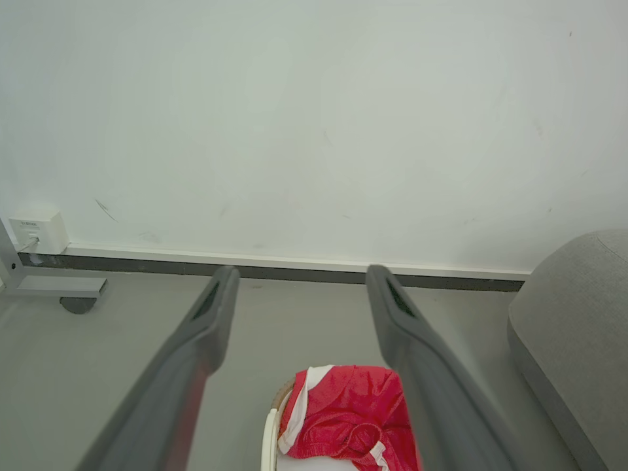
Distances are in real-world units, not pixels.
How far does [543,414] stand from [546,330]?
18.7 centimetres

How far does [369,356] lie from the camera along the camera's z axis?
0.671 metres

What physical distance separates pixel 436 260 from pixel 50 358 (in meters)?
0.887

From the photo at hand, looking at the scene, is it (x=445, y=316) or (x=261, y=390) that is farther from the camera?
(x=445, y=316)

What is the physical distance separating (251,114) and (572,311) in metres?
0.653

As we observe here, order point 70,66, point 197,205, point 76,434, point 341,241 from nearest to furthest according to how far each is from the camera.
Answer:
point 76,434, point 70,66, point 197,205, point 341,241

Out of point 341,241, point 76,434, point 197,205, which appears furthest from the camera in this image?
point 341,241

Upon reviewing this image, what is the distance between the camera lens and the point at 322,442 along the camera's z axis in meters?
0.432

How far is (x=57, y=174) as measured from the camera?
2.074 feet

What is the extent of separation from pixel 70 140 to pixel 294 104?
17.74 inches

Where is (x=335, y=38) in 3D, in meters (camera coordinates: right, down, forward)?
(0.037, -0.341, 0.560)

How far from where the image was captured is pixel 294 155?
66.3 centimetres

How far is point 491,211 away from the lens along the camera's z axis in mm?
777

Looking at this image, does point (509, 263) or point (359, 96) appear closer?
point (359, 96)

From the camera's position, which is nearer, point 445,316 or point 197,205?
point 197,205

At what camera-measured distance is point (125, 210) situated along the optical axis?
69.4cm

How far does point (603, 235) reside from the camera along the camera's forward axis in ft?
1.787

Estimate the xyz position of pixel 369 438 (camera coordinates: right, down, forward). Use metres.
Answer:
(0.081, 0.292, 0.444)

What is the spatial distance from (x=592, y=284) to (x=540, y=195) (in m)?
0.324

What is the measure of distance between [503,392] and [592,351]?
0.221m

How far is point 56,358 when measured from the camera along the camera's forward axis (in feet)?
1.820

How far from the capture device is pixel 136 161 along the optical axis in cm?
63.7

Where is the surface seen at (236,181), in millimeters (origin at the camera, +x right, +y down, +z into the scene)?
(-167, -116, 681)
